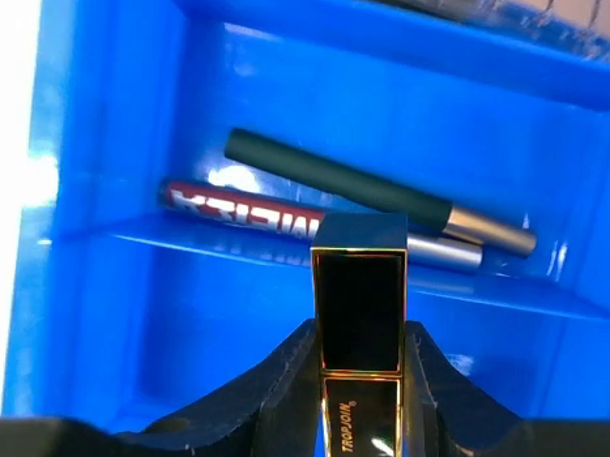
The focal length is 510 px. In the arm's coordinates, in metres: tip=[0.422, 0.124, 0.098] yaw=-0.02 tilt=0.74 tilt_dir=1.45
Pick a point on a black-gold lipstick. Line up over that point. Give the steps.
Black-gold lipstick: at (359, 294)
Going straight down, the gripper lands at: (362, 332)
Error right in the image ≈ -0.002 m
Error up in the image ≈ 0.014 m
Image right, in the arm's axes = (cos(yaw), sin(yaw)) = (cos(-0.02), sin(-0.02)) = (1.000, -0.020)
Image up, in the arm's axes = (-sin(yaw), cos(yaw)) = (0.020, 1.000)
Move = error right * image right + error up * image up = -0.002 * (1.000, -0.020) + 0.014 * (0.020, 1.000) = (-0.002, 0.014) m
Target = tip + move = (0.422, 0.124) + (-0.002, 0.014) = (0.420, 0.138) m
Distance to move = sqrt((-0.002)^2 + 0.014^2) = 0.014 m
Lined up before moving (within 0.02 m)? 0.014 < 0.02, so yes
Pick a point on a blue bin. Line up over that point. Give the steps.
Blue bin: at (97, 154)
Going straight down, the gripper lands at: (362, 332)
Error right in the image ≈ -0.075 m
Error up in the image ≈ 0.051 m
Image right, in the arm's axes = (cos(yaw), sin(yaw)) = (cos(-0.02), sin(-0.02)) = (1.000, -0.020)
Image up, in the arm's axes = (-sin(yaw), cos(yaw)) = (0.020, 1.000)
Move = error right * image right + error up * image up = -0.075 * (1.000, -0.020) + 0.051 * (0.020, 1.000) = (-0.074, 0.052) m
Target = tip + move = (0.422, 0.124) + (-0.074, 0.052) = (0.348, 0.176) m
Distance to move = sqrt((-0.074)^2 + 0.052^2) = 0.090 m
Lined up before moving (within 0.02 m)? 0.090 >= 0.02, so no
